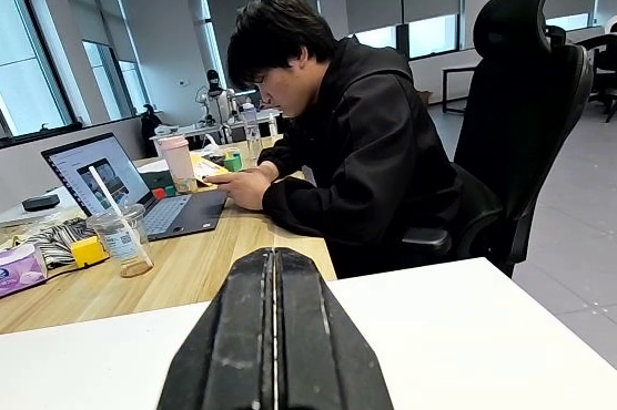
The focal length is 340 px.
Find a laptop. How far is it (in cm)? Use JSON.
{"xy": [184, 214], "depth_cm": 92.3}
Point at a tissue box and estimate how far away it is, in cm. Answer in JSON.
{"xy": [3, 274], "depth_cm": 63.9}
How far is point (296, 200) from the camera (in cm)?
68.0
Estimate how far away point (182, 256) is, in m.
0.69
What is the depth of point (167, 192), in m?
1.14
